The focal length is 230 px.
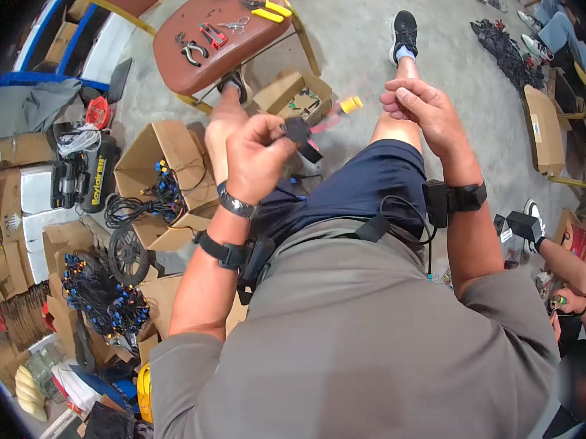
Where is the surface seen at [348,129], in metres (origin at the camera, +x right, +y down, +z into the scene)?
(0.211, -0.352, 0.807)

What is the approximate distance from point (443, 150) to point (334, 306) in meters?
0.245

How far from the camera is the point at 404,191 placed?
15.57 inches

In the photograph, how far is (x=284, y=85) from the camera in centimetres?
71.4

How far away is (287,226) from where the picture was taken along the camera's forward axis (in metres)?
0.436

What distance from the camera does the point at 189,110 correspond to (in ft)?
3.096

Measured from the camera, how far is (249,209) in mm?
279

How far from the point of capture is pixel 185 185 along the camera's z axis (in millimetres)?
662

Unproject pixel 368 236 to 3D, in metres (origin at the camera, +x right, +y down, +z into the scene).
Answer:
(0.113, 0.025, 0.322)

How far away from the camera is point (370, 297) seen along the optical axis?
18.8cm

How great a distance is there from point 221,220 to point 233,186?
4.8 centimetres

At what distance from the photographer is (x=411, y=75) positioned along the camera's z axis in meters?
0.540

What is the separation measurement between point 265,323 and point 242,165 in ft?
0.581

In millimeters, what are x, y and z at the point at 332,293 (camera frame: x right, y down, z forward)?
(38, 74, 212)

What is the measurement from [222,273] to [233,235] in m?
0.057

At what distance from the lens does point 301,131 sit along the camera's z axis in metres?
0.246
